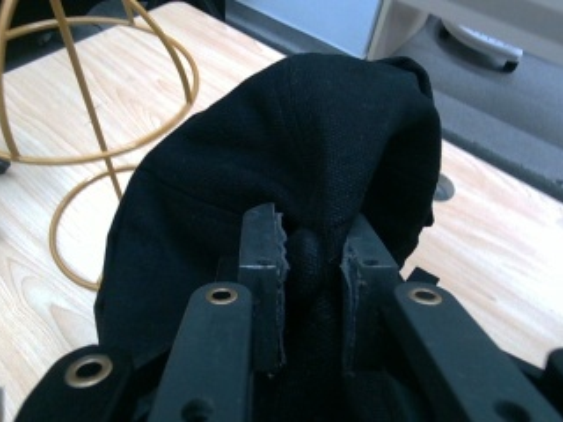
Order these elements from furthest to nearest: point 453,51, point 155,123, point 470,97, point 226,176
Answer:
1. point 453,51
2. point 470,97
3. point 155,123
4. point 226,176

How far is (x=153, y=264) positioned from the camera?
0.148 metres

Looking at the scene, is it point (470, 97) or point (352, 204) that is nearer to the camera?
point (352, 204)

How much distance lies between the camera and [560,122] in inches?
60.25

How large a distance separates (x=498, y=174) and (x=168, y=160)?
46.8 cm

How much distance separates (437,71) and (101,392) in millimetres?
1867

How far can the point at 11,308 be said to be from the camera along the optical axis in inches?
13.02

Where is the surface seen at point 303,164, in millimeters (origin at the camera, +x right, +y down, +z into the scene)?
(6, -13, 109)

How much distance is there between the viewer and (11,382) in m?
0.297

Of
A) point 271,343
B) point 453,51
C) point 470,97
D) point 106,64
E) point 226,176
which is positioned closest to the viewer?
point 271,343

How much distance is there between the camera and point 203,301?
2.74 inches

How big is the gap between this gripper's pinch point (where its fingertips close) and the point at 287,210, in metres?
0.007

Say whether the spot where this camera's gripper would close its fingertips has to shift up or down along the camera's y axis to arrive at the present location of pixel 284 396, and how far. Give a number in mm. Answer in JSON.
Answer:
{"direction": "down", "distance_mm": 36}

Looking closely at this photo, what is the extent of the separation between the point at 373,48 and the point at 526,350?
4.544 ft

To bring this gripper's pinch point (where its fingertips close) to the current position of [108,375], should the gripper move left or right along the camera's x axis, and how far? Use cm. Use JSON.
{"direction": "left", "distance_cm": 3.0}

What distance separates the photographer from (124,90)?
1.719 ft

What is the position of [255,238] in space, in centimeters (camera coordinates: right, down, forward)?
(-0.6, 0.6, 9.0)

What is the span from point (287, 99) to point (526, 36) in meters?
1.405

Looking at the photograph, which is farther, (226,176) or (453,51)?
(453,51)

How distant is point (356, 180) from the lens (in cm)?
9.4

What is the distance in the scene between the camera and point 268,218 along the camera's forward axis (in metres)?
0.102

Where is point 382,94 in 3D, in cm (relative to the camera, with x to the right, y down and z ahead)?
(2.8, -3.3, 10.7)

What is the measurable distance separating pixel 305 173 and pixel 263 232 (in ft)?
0.083

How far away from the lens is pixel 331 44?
1593 millimetres

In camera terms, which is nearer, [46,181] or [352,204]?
[352,204]

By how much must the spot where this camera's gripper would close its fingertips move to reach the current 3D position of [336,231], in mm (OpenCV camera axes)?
(9, -2, -22)

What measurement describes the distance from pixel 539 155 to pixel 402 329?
163.3cm
